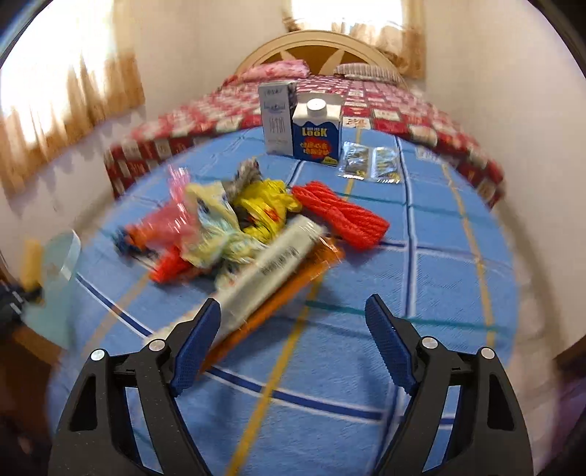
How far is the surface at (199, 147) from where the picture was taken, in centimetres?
43.0 centimetres.
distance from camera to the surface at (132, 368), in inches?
2.1 inches.
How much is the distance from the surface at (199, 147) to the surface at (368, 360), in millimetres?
479 millimetres.
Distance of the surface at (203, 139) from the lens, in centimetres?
66.1 centimetres.
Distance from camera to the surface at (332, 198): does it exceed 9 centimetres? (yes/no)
Yes.
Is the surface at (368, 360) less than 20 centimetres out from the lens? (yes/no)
Yes.
